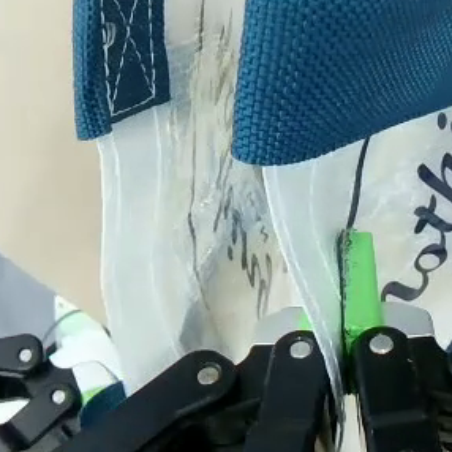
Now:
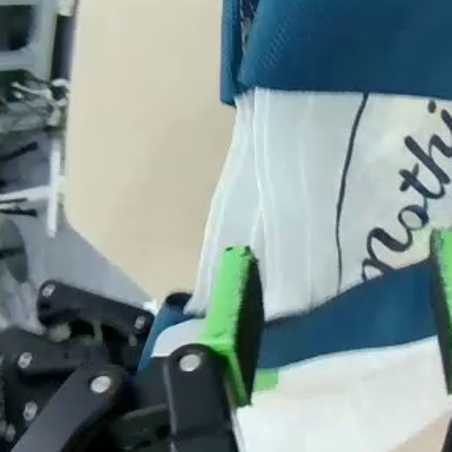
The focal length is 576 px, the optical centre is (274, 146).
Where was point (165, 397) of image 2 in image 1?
on the gripper
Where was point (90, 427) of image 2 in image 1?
on the gripper
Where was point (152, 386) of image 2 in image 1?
on the gripper
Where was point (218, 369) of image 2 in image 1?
on the gripper
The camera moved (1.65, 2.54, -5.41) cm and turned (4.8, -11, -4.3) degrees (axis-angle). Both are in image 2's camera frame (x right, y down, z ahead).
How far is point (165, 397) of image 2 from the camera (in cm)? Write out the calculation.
Match in image 1: it moves with the camera, so can't triangulate
Estimated depth ~ 9.3 cm
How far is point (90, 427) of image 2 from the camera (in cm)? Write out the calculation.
Match in image 1: it moves with the camera, so can't triangulate
Estimated depth ~ 8.3 cm
